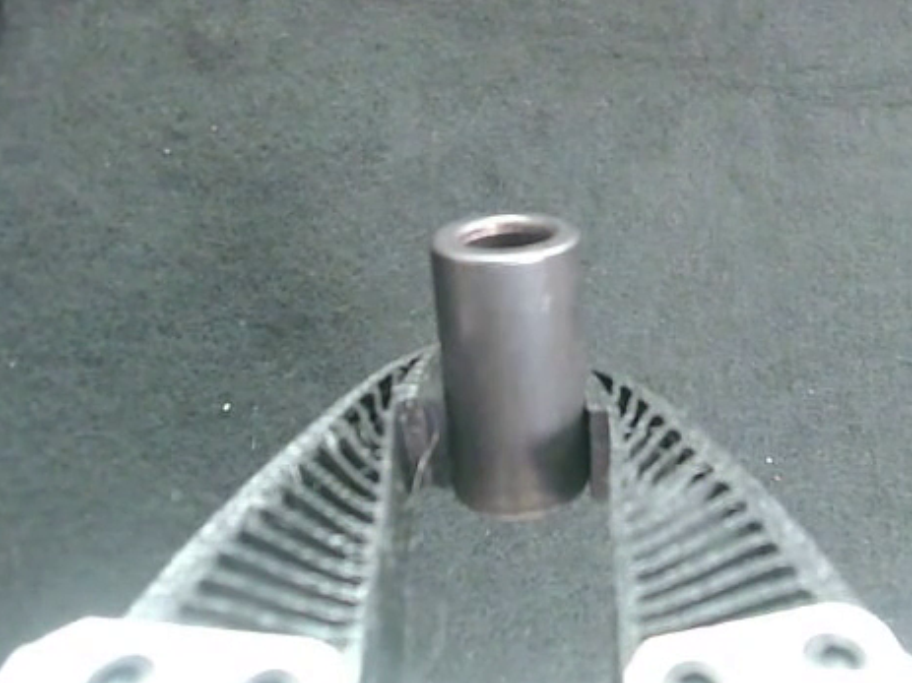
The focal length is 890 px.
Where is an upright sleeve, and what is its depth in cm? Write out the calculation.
Position in the image: (509, 333)
Edge pixels: (502, 214), (523, 515)
Size in the image = √((523 - 502)² + (515 - 214)²) = 302 px
Physical size ≈ 3.9 cm
Distance = focal length · physical size / size in the image = 890 · 3.9 / 302 = 11.5 cm
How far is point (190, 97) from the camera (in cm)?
20.5
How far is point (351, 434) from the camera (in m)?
0.107
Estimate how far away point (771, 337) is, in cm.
21.9
